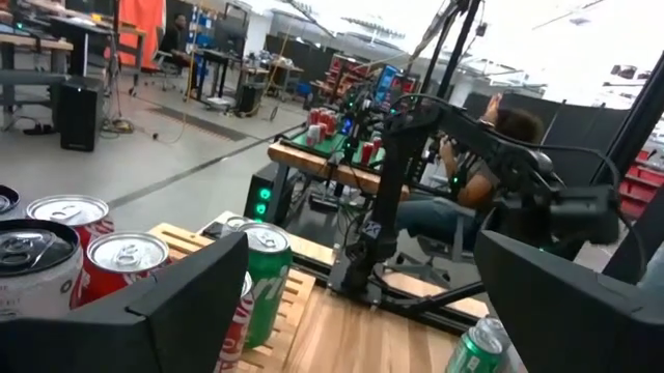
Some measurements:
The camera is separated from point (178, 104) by 17.7 ft.
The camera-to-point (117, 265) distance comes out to 0.8 ft.
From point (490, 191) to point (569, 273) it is 6.3 ft.
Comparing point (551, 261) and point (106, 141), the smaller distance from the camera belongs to point (551, 261).
